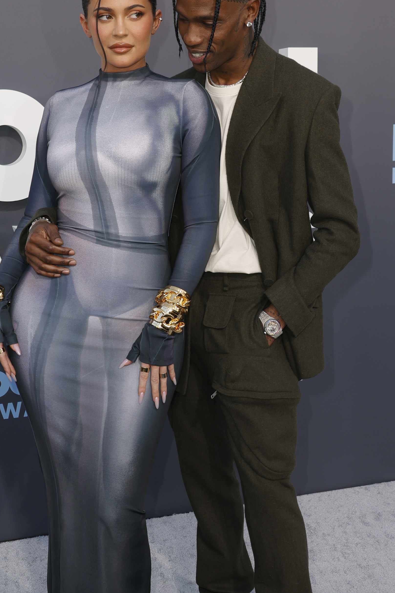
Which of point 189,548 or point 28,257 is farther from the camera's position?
point 189,548

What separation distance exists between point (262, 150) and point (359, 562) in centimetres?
145

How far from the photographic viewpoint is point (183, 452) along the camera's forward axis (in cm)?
200

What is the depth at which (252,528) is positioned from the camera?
1804 mm

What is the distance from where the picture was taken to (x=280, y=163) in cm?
175

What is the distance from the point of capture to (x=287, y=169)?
1745 millimetres

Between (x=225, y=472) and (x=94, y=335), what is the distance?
607 millimetres

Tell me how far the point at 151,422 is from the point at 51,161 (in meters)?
0.60

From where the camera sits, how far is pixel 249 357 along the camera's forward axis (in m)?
1.75

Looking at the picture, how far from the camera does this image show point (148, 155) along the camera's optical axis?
1.61 m

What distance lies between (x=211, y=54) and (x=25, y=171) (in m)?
1.04

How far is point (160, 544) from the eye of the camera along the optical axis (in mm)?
2617

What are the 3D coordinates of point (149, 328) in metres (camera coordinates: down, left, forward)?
(0.07, 0.10, 1.59)

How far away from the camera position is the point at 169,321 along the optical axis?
1.58 meters

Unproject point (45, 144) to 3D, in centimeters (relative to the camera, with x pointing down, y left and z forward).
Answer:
(-34, 34, 173)

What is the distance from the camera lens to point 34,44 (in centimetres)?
252

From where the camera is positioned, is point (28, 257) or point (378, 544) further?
point (378, 544)

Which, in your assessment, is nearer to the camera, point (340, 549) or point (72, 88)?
point (72, 88)

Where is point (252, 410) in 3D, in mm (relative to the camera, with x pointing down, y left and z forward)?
(257, -124, 1751)

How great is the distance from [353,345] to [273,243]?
137cm

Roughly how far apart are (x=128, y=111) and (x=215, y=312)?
48 centimetres
